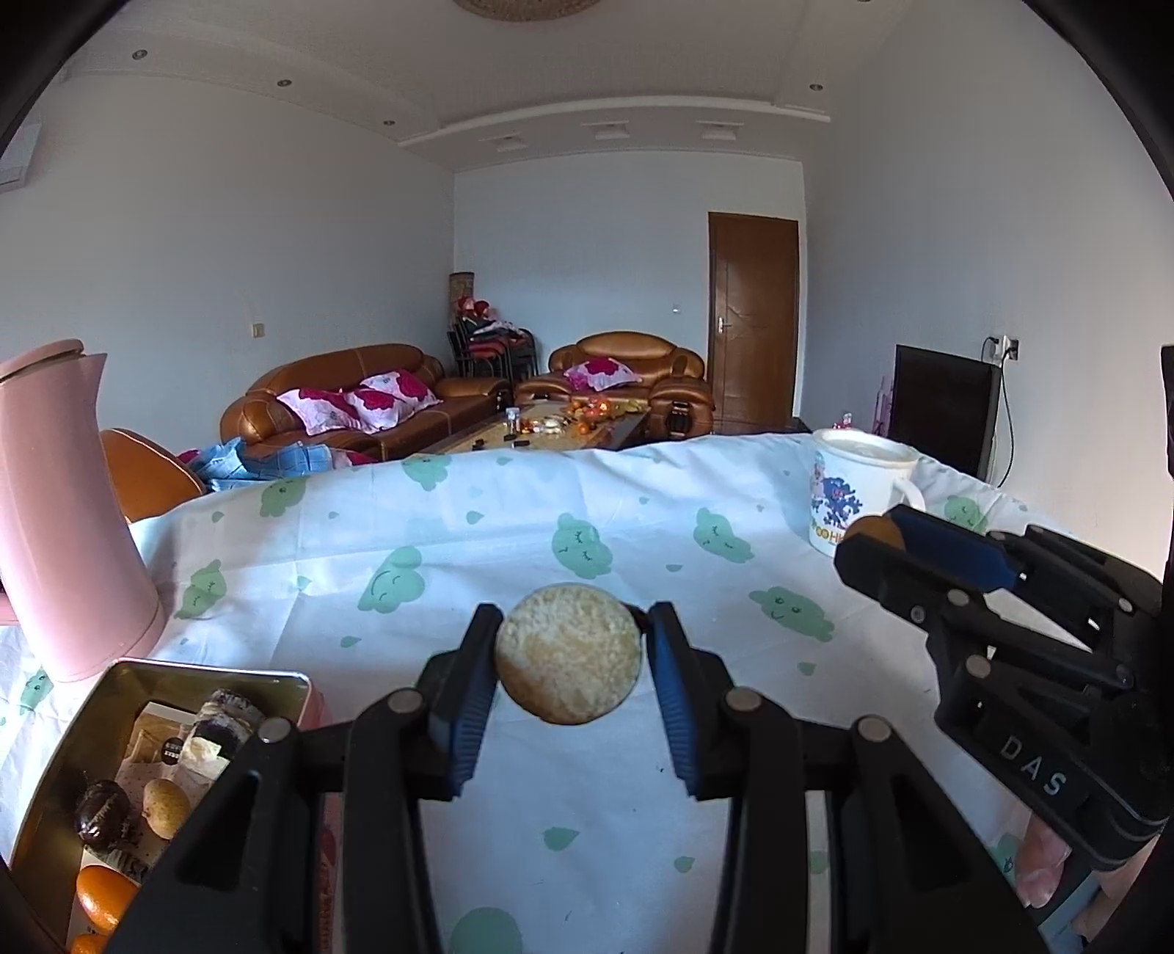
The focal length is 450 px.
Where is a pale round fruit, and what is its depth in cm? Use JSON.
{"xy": [569, 643], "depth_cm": 9.8}
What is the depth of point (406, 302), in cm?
352.2
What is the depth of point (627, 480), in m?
0.39
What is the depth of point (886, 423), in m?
1.77
